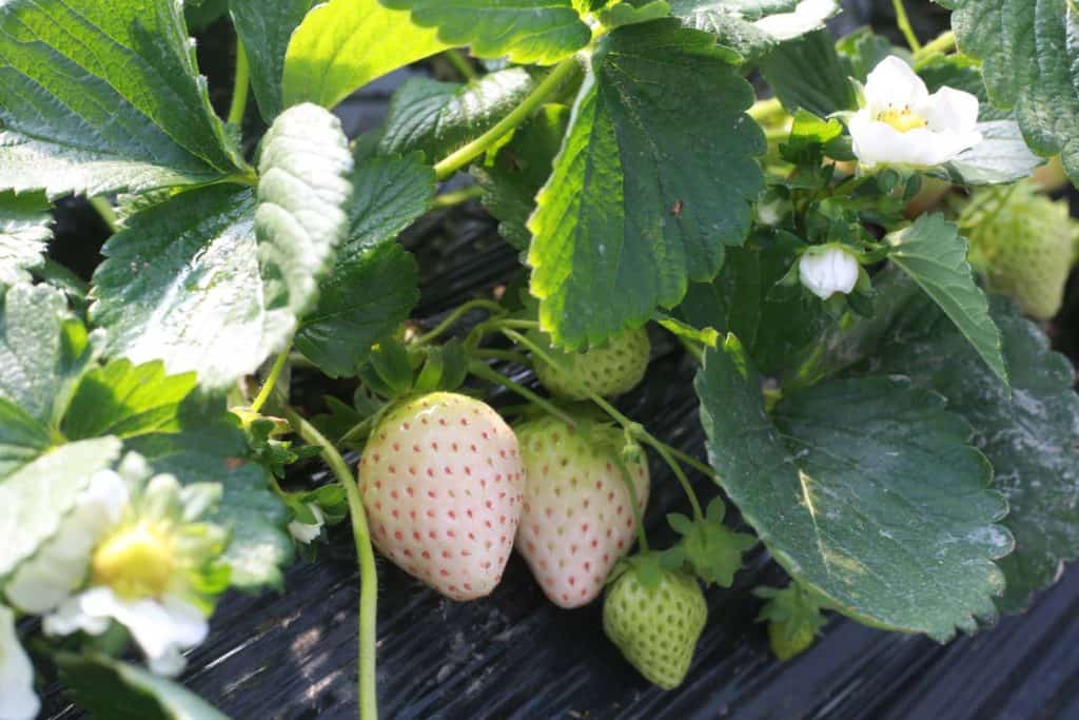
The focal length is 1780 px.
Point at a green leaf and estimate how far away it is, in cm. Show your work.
Position in the image: (642, 181)
Endpoints: (574, 347), (704, 36)
Span in the image = √((704 - 574)² + (347 - 36)²) = 337 px
True span ≈ 7.1 cm
Depth = focal length × true span / span in the image = 1780 × 7.1 / 337 = 37.5 cm
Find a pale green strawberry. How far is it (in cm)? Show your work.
Position in the image: (576, 504)
Endpoints: (574, 605), (579, 420)
Span in the image = √((579 - 574)² + (605 - 420)²) = 185 px
True span ≈ 4.2 cm
Depth = focal length × true span / span in the image = 1780 × 4.2 / 185 = 40.4 cm
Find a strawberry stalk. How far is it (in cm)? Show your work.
Position in the image: (623, 422)
Endpoints: (499, 327), (703, 512)
Span in the image = √((703 - 499)² + (512 - 327)²) = 275 px
True span ≈ 6.1 cm
Depth = focal length × true span / span in the image = 1780 × 6.1 / 275 = 39.5 cm
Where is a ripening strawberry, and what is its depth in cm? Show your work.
Position in the image: (444, 492)
Endpoints: (429, 395), (463, 598)
Span in the image = √((463 - 429)² + (598 - 395)²) = 206 px
True span ≈ 4.4 cm
Depth = focal length × true span / span in the image = 1780 × 4.4 / 206 = 38.0 cm
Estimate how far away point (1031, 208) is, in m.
0.520
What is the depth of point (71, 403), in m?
0.330
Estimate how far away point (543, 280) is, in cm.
36.0
